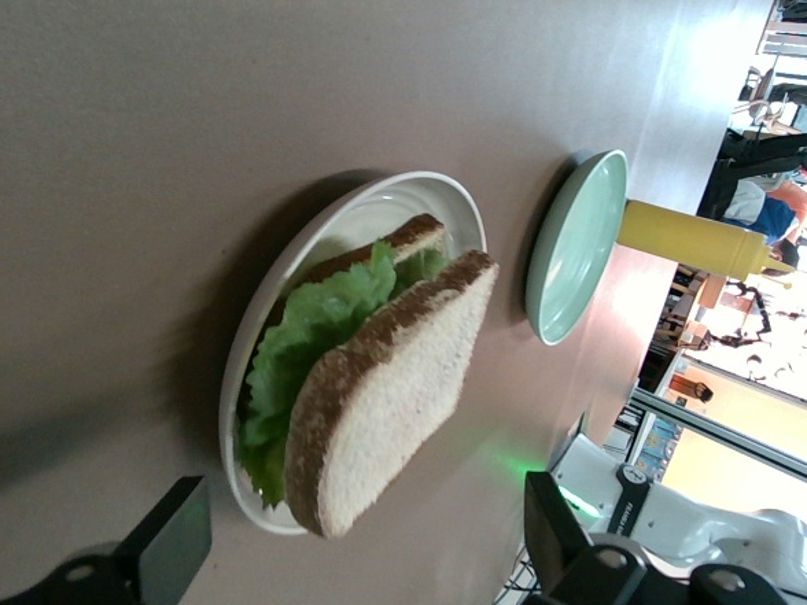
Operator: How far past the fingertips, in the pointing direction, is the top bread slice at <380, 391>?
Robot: 3.5 centimeters
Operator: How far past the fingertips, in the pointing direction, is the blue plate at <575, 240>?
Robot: 39.8 centimeters
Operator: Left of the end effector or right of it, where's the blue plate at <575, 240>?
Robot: right
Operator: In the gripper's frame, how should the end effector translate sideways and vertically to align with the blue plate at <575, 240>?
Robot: 18.7 centimeters to the right; 7.3 centimeters up
